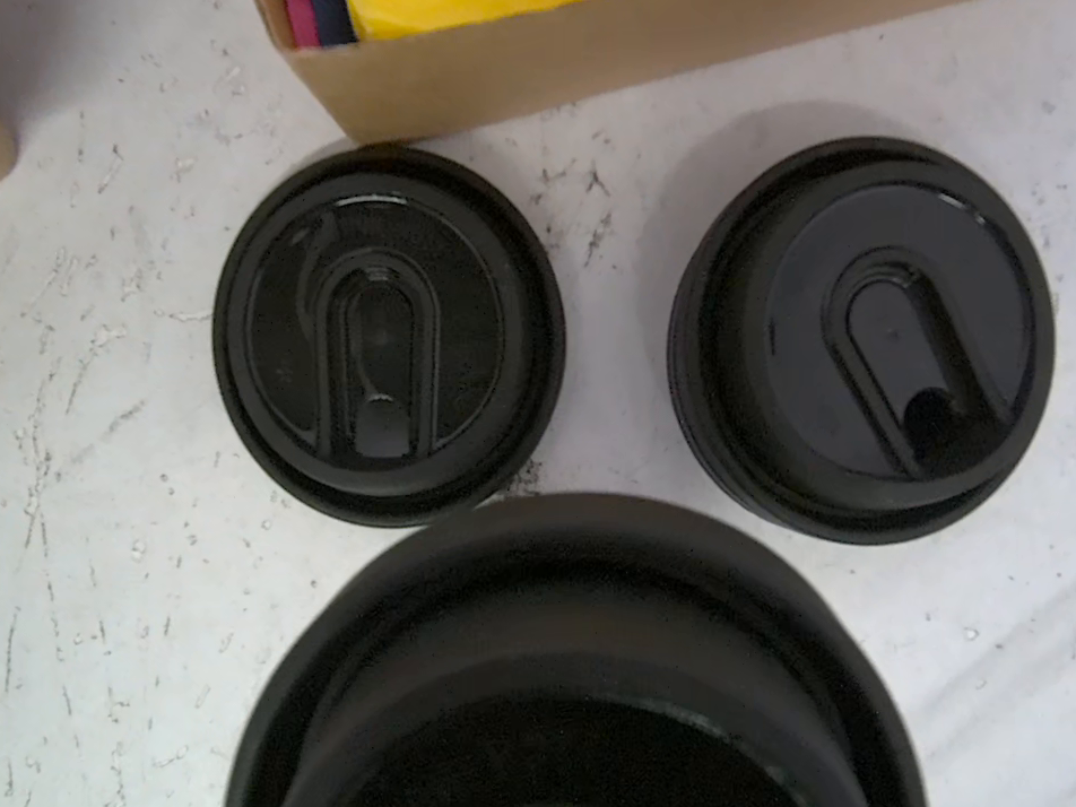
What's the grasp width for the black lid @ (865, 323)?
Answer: 8 cm
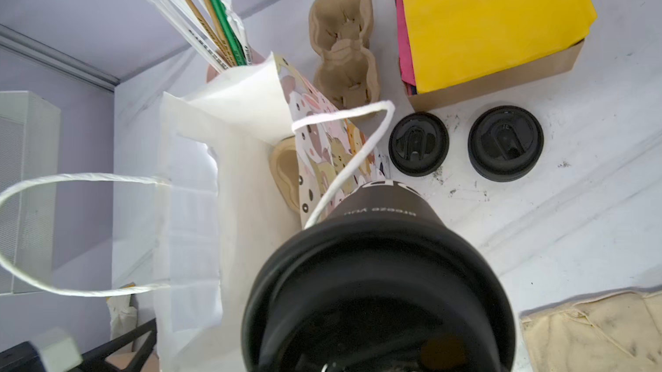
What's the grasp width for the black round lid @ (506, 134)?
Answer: 9 cm
